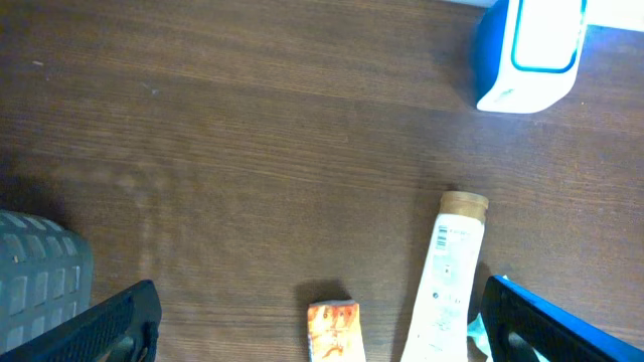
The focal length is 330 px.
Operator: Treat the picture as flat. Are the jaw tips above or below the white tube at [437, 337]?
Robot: Above.
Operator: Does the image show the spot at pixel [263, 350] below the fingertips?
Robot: Yes.
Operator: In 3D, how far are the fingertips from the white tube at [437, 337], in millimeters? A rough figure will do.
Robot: 301 millimetres.
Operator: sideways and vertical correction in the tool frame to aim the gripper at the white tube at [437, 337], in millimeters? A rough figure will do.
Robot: 120 millimetres right, 223 millimetres down.
